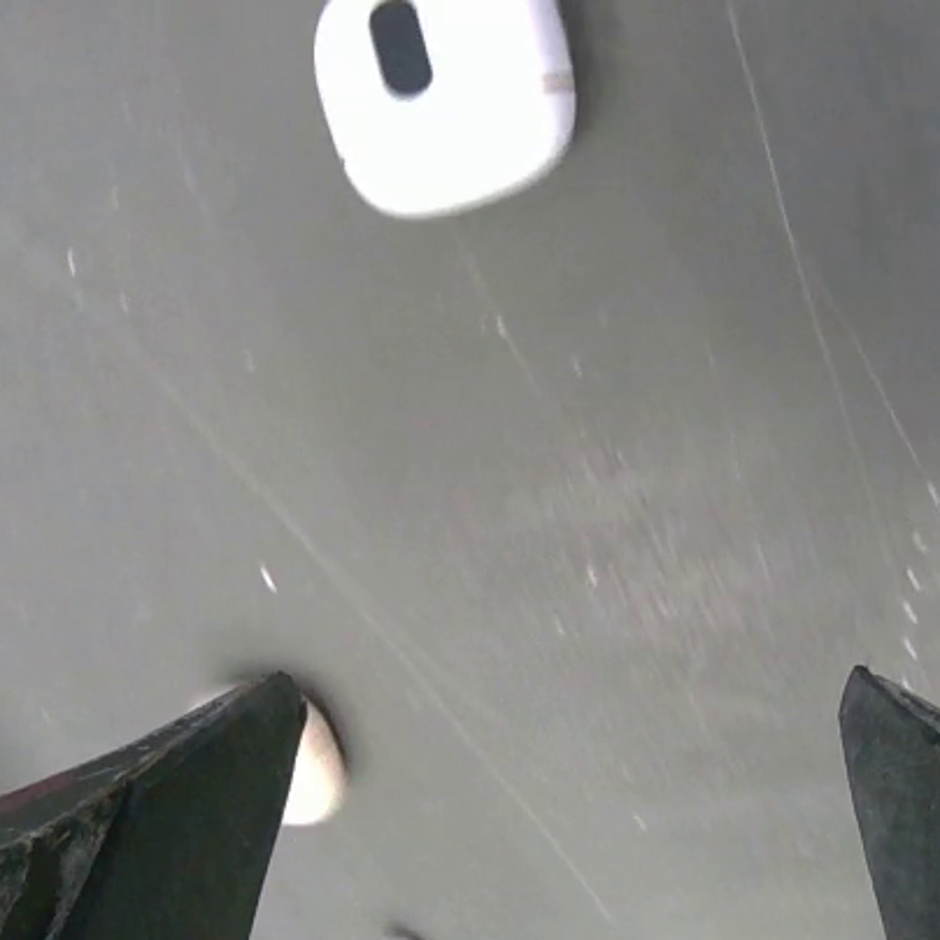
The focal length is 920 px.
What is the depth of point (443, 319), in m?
0.217
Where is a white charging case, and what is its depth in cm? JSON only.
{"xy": [445, 94], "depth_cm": 16.9}
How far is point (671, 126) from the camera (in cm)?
17.8
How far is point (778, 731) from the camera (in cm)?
22.8
